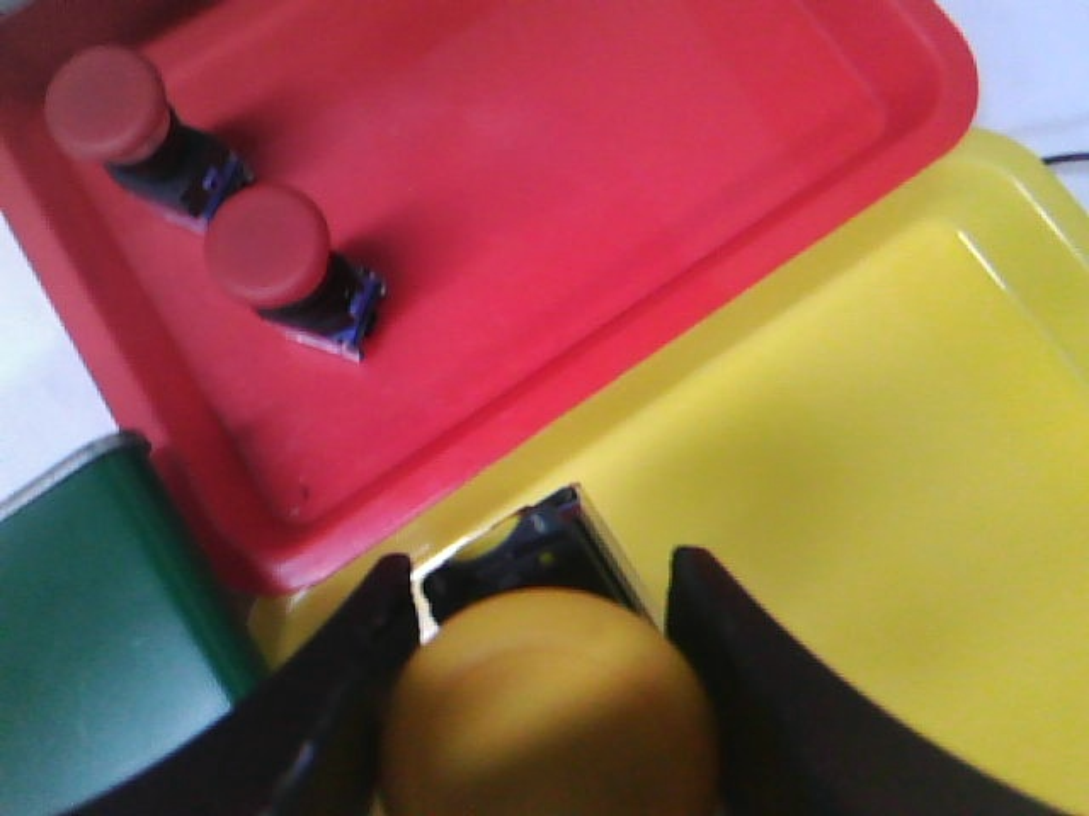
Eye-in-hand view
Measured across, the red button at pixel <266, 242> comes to 4.0 centimetres.
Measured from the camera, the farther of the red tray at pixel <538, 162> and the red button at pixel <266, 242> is the red tray.
